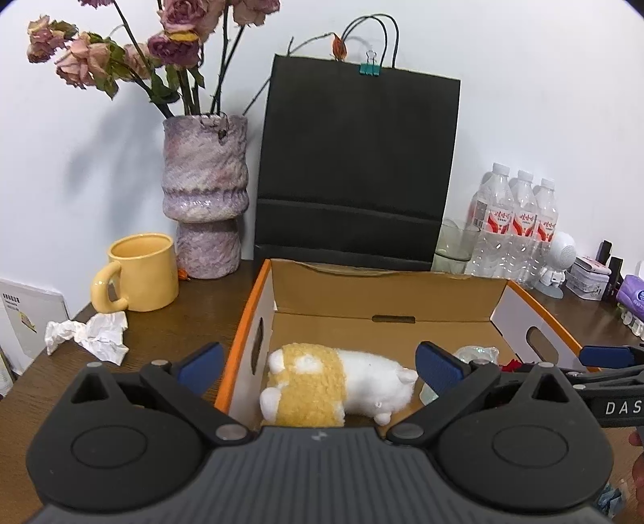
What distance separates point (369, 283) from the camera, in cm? 35.5
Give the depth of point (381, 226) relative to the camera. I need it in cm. 39.7
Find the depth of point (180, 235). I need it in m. 0.415
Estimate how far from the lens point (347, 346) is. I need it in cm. 32.4
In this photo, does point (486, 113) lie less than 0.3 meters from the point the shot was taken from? no
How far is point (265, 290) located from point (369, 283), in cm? 12.3
